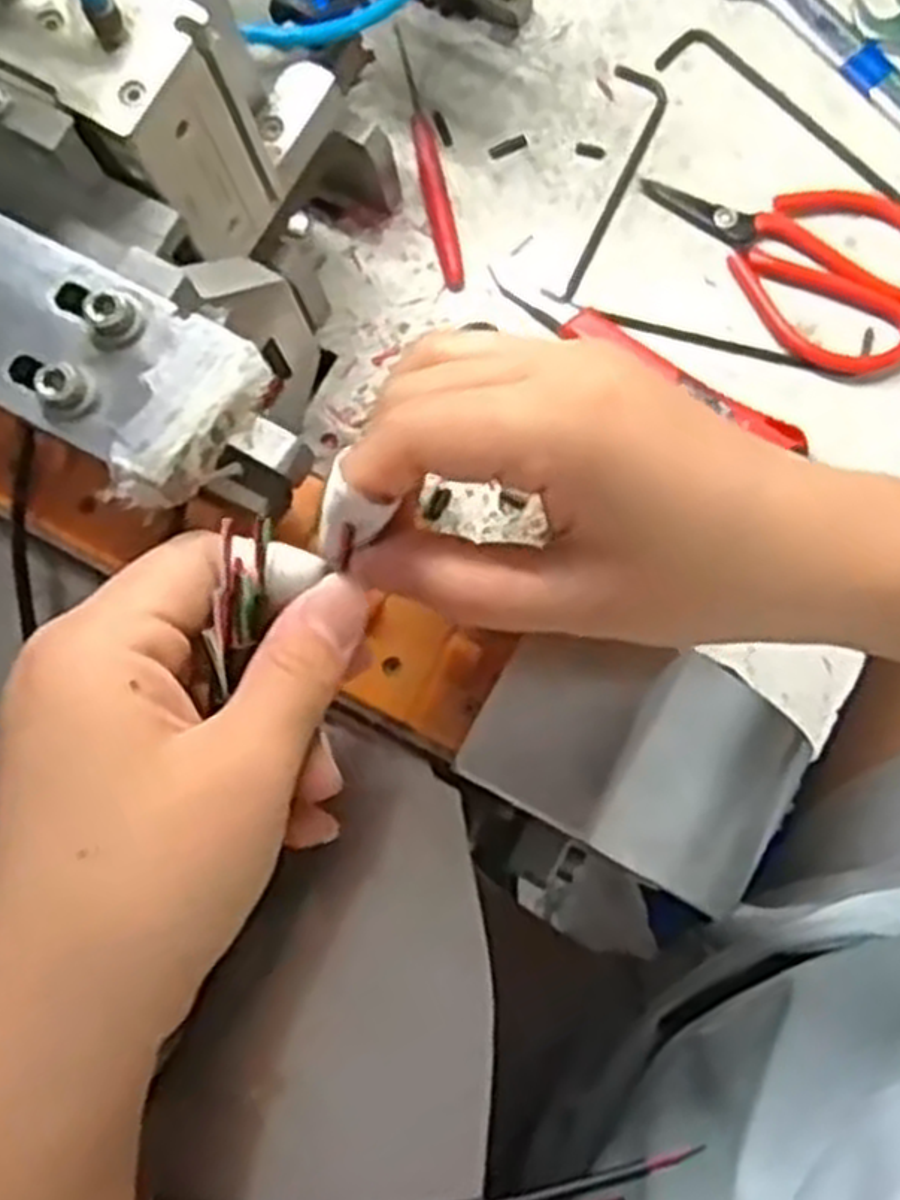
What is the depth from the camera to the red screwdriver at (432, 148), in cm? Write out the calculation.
Opposite edges: (402, 34), (454, 293)
Real size parallel to the image plane ≈ 11.4 cm
Apparent size = √((454 − 402)² + (293 − 34)²) = 264 px
Focal length ≈ 1160 px
Distance = focal length × real size / apparent size = 1160 × 11.4 / 264 = 50.1 cm
